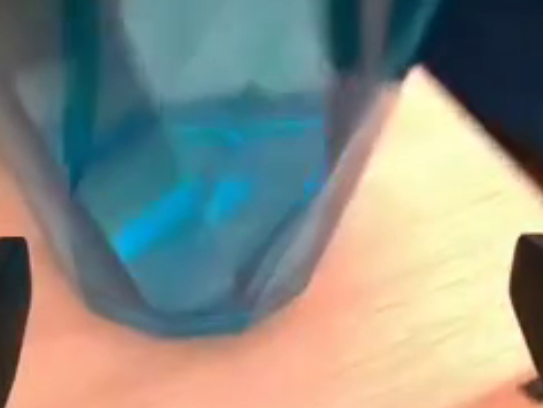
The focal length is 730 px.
**If I drew a straight line from point (34, 7) to point (318, 273), how long would it be?
[A] 20.4 cm
[B] 9.9 cm**
B

**If I'm looking through this camera, how far away is point (34, 7)?
[A] 4.0 cm
[B] 7.1 cm**
B

**Range to point (318, 273)?
[A] 118.0 cm
[B] 30.8 cm
[C] 60.3 cm
[D] 15.8 cm**
D

**Is point (370, 174) more in the foreground than point (172, 152)?
[A] No
[B] Yes**
A

**which is nearer, point (118, 116) or point (233, 309)
[A] point (118, 116)
[B] point (233, 309)**
A

